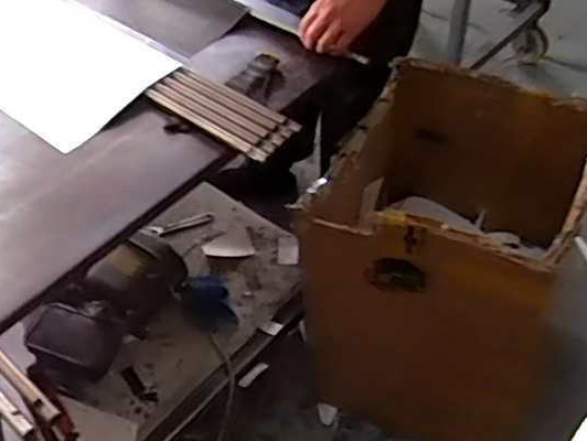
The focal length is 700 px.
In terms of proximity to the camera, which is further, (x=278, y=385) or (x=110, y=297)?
(x=278, y=385)

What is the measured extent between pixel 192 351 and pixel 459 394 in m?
0.584

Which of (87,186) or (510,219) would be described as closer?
(87,186)

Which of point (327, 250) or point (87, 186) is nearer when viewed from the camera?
point (87, 186)

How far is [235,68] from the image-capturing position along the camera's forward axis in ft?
4.039

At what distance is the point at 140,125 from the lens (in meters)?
1.120

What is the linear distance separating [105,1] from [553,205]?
103.3cm

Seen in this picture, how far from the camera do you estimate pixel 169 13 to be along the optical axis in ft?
4.528

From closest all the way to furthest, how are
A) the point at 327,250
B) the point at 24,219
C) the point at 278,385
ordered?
the point at 24,219 → the point at 327,250 → the point at 278,385

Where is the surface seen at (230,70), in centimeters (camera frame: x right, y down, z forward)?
(-11.2, -26.6, 123.3)

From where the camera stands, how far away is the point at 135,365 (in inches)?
60.25

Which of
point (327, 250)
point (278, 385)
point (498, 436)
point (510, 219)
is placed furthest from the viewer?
point (278, 385)

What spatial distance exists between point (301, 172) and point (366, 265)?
1.012 metres

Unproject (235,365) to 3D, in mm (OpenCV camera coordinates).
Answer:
(-129, 323, 1549)

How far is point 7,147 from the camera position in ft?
3.547

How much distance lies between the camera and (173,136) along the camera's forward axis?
1105mm

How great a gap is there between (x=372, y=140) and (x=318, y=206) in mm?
389

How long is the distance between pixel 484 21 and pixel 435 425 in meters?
1.819

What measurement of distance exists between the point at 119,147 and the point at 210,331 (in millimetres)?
632

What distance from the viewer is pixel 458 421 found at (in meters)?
1.468

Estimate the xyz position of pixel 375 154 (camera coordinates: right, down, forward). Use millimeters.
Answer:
(185, -148, 1586)

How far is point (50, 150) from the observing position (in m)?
1.089

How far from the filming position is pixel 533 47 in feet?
8.269
